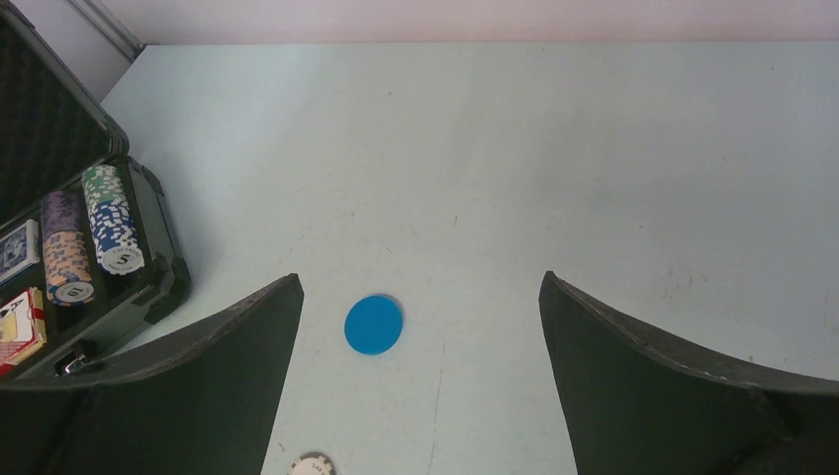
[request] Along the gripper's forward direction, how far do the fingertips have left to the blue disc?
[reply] About 3.7 inches
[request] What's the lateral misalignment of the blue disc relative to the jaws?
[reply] Left 1.5 inches
